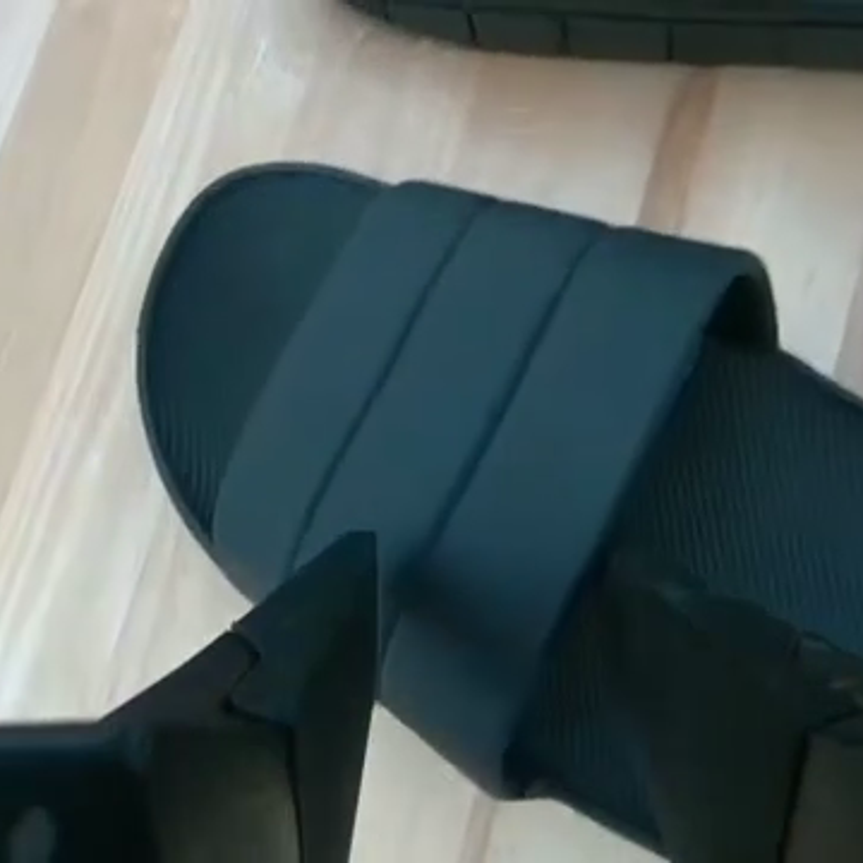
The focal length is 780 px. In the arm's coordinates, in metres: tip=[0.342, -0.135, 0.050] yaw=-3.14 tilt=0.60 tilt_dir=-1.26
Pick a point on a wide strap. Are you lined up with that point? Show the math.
Wide strap: at (468, 411)
Spot straight below the gripper: (504, 577)
Error right in the image ~ -0.005 m
Error up in the image ~ 0.026 m
Image right, in the arm's axes = (cos(yaw), sin(yaw)) = (cos(-3.14), sin(-3.14)) = (-1.000, -0.002)
Image up, in the arm's axes = (-sin(yaw), cos(yaw)) = (0.002, -1.000)
Move = error right * image right + error up * image up = -0.005 * (-1.000, -0.002) + 0.026 * (0.002, -1.000) = (0.005, -0.026) m
New position = tip + move = (0.342, -0.135) + (0.005, -0.026) = (0.347, -0.161) m
Length of the move = sqrt(0.005**2 + (-0.026)**2) = 0.026 m
Lined up (within 0.02 m)? 0.026 >= 0.02, so no
